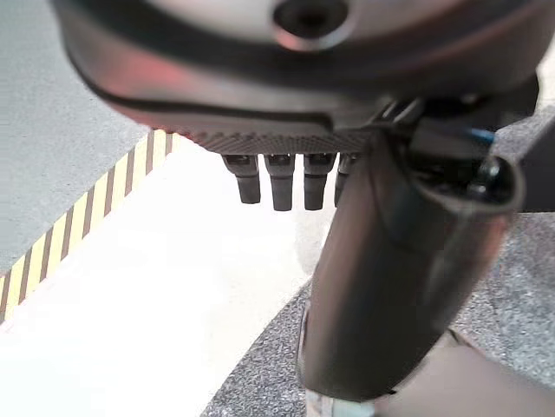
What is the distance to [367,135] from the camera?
6.4 centimetres

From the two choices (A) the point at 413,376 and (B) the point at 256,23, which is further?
(A) the point at 413,376

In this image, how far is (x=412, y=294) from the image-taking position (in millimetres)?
102

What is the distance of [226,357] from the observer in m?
0.491

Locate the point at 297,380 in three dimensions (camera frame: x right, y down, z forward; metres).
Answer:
(0.012, 0.288, 0.467)

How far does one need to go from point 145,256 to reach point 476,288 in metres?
0.645

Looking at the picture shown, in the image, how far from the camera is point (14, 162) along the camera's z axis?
64.1 cm

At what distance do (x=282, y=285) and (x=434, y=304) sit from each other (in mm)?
425

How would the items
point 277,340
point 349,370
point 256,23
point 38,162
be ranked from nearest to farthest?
point 256,23
point 349,370
point 277,340
point 38,162

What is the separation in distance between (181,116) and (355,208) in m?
0.050

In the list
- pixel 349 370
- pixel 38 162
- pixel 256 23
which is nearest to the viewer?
pixel 256 23

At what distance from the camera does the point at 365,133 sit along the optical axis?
0.063m

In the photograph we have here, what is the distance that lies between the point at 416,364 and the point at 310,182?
12.5cm

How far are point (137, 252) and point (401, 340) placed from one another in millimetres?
580

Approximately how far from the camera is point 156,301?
0.532 m

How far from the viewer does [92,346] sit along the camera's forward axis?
1.712ft

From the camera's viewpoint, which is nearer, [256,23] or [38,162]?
[256,23]

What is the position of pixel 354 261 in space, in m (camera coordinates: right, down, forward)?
(0.025, 0.017, 0.104)

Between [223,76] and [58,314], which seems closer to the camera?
[223,76]

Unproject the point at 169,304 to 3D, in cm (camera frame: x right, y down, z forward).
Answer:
(-24.4, 17.2, 52.7)

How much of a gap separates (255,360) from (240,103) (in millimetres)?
516

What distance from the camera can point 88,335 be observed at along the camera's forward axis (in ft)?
1.733

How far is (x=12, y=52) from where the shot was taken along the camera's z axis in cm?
72.2
